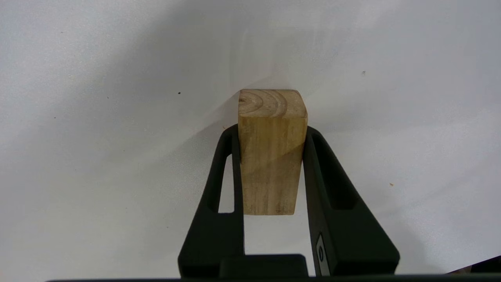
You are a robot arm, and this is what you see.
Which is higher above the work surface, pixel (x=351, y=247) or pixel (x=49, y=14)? pixel (x=351, y=247)
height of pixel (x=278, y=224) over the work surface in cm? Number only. 0.0
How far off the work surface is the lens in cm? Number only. 12.2
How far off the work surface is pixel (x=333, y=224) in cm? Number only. 7.7
